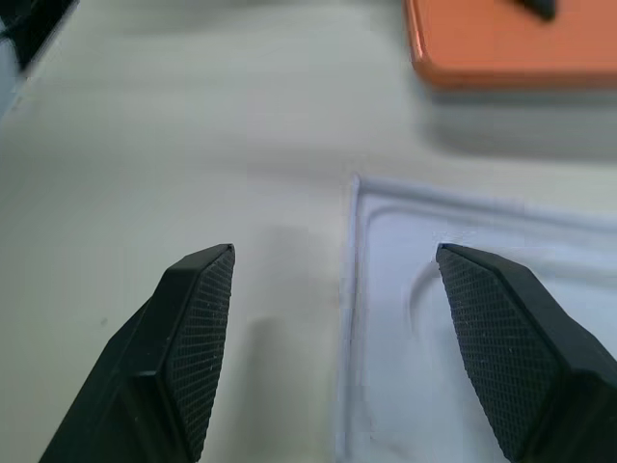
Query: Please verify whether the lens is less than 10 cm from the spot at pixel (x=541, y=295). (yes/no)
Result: Yes.
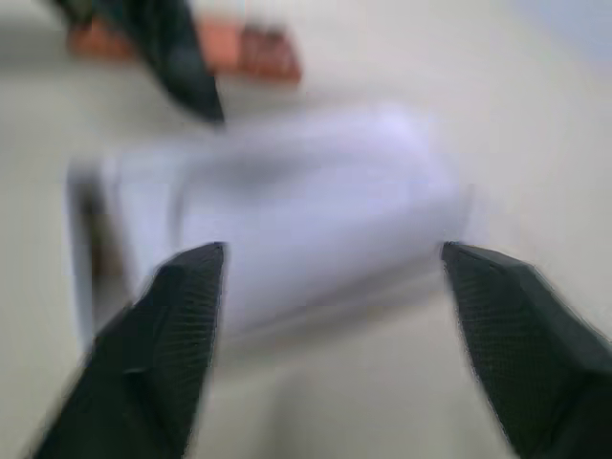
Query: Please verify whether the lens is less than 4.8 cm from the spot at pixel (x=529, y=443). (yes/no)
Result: No.
